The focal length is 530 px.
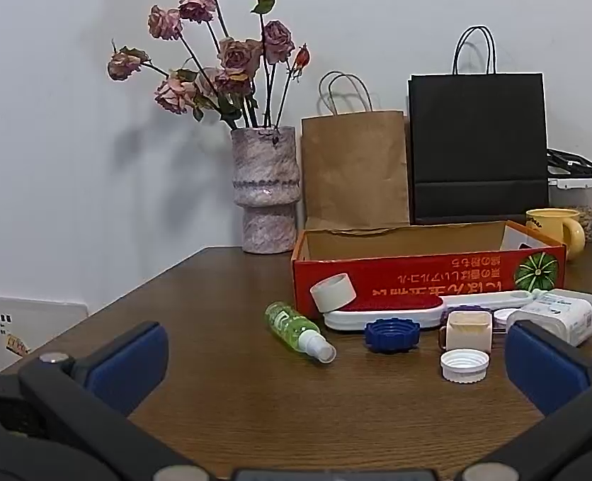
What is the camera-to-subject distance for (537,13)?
944mm

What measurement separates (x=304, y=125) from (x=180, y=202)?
32.7 cm

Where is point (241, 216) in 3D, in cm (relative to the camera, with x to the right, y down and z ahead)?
(-11.7, -5.1, 113.8)

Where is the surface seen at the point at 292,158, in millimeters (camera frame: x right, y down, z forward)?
(-7, -157, 1007)

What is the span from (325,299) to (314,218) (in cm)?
50.0

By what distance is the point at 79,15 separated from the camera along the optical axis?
1123mm

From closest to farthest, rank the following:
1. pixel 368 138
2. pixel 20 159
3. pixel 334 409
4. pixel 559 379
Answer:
pixel 559 379, pixel 334 409, pixel 368 138, pixel 20 159

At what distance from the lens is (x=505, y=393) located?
0.392 metres

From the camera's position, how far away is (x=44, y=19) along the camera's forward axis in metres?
1.142

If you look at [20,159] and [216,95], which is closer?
[216,95]

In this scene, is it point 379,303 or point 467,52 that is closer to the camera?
point 379,303

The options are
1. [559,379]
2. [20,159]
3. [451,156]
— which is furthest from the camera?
[20,159]

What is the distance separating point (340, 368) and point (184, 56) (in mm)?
851

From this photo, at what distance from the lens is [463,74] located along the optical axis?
90.4cm

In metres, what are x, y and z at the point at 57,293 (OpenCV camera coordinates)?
(-0.613, 0.145, 1.262)

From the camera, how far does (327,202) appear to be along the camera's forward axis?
1.035m

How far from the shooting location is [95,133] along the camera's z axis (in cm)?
116.6

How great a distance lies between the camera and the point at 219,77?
2.908 feet

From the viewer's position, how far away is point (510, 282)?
0.589m

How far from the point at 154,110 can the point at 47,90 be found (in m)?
0.313

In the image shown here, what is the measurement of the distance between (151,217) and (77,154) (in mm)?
247

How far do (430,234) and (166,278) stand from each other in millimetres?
433

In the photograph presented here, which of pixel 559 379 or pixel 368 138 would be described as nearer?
pixel 559 379
